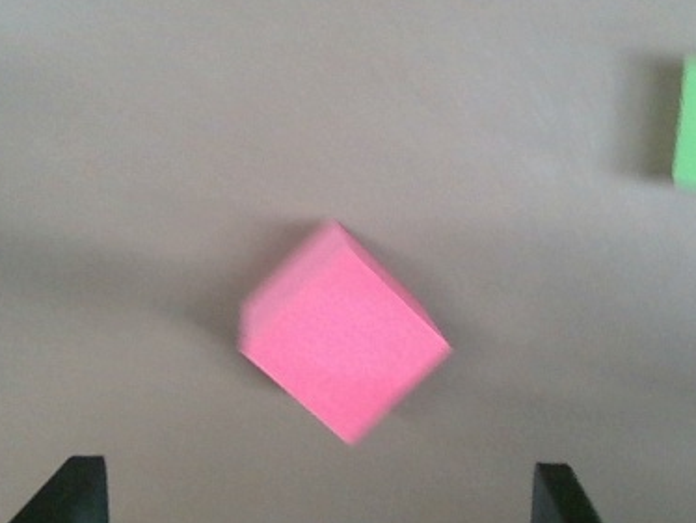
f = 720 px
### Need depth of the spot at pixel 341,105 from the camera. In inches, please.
13.0

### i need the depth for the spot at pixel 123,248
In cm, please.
33.4

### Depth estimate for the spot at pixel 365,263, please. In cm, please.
28.9

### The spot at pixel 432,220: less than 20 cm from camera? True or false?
False

